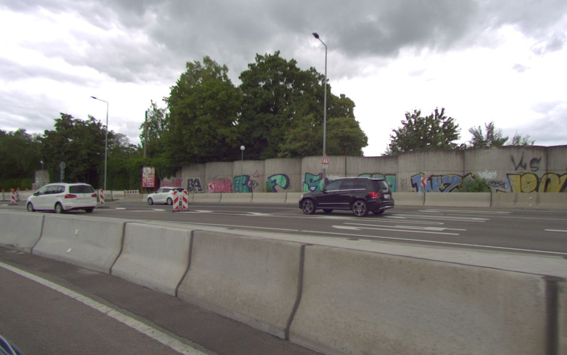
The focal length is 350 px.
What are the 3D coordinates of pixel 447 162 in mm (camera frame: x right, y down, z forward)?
(11456, -1006, 24259)

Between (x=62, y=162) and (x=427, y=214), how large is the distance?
49.7 metres

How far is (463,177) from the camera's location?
80.2 feet

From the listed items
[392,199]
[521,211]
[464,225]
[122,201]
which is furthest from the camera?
[122,201]

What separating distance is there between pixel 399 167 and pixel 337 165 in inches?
217

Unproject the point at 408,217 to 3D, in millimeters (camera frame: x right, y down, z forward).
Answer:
(5104, 1571, 14137)

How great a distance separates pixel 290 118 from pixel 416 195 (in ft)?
94.0

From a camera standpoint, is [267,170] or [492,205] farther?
[267,170]

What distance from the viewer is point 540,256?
254 inches

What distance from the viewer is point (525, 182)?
21.6 metres

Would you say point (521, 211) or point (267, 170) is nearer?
point (521, 211)

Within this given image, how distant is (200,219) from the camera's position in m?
15.7

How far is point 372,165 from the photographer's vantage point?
3045cm

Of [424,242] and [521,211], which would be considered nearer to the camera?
[424,242]

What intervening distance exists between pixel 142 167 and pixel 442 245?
4527cm

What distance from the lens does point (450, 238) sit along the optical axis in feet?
28.1

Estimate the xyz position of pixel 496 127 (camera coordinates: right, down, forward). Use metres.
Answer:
(14.43, -3.29, 23.36)

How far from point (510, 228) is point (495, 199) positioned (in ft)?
28.9

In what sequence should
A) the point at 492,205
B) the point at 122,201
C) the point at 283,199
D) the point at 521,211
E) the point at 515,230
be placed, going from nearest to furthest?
the point at 515,230 < the point at 521,211 < the point at 492,205 < the point at 283,199 < the point at 122,201

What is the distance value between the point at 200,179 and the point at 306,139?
1597cm

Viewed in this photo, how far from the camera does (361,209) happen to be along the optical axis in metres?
14.6

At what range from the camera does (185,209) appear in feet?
67.3

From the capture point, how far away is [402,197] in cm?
1349
